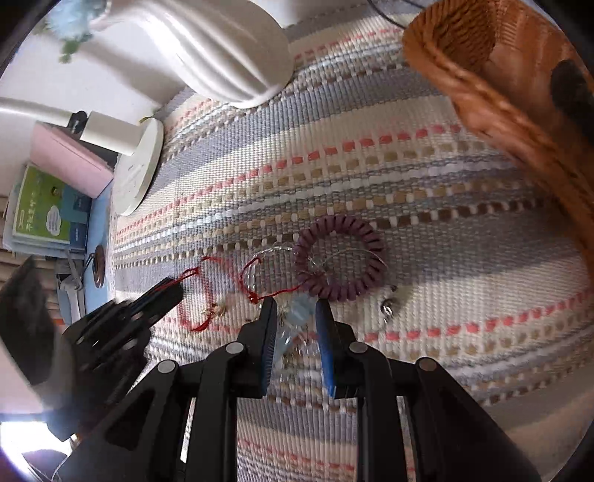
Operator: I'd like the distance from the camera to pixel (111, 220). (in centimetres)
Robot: It's about 32.3 cm away.
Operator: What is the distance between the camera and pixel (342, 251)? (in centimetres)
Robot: It's about 14.0 cm away.
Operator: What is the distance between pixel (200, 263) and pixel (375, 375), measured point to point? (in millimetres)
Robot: 176 mm
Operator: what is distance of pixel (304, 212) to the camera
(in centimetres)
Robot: Estimated at 15.3 cm.
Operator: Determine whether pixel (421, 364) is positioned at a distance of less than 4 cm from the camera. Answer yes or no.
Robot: No
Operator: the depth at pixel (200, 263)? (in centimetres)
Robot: It's 19.5 cm away.
